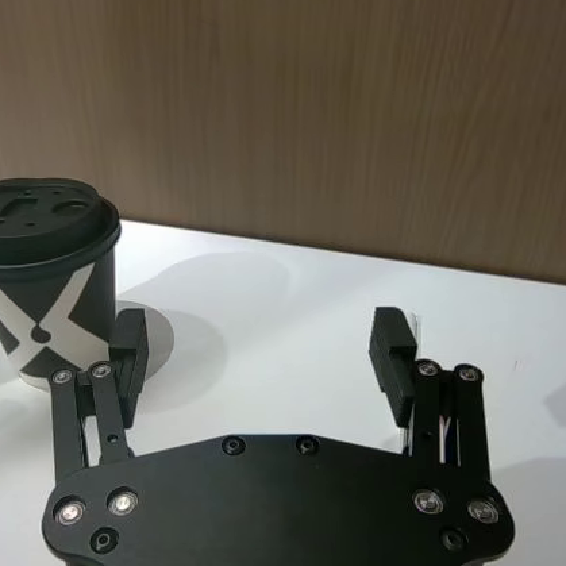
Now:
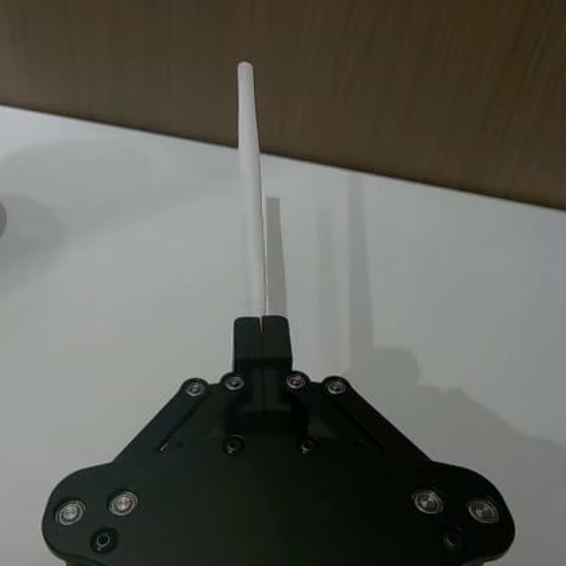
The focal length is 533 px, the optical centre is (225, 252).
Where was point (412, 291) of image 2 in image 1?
[542, 390]
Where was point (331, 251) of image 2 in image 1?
[459, 353]
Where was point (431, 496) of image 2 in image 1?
on the gripper
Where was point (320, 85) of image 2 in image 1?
[434, 199]
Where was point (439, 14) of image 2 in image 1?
[543, 135]
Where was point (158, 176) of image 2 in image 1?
[292, 285]
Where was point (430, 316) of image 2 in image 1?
[563, 417]
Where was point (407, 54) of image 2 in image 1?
[515, 170]
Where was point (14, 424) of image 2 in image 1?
hidden
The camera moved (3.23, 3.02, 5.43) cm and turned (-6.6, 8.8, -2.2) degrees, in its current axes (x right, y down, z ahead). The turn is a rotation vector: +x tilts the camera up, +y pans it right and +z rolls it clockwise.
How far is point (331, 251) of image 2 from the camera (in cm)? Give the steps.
Same point in image 1: (459, 353)
Lens distortion: small
Without the rotation = (459, 353) rotated by (6.6, -8.8, 2.2) degrees = (362, 294)
Shift in y = 294 - 251 = 43 px
Pixels from centre = 294 - 252 = 42 px
Depth = (focal length · move down - pixels from centre · move ahead) / shift = (533 · 3.02 - 42 · 5.43) / 43 = (1609.66 - 228.06) / 43 = 1381.6 / 43 = 32.1 cm
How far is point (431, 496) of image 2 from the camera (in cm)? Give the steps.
Same point in image 1: it moves with the camera, so can't triangulate
Depth by eye ≈ 10.5 cm
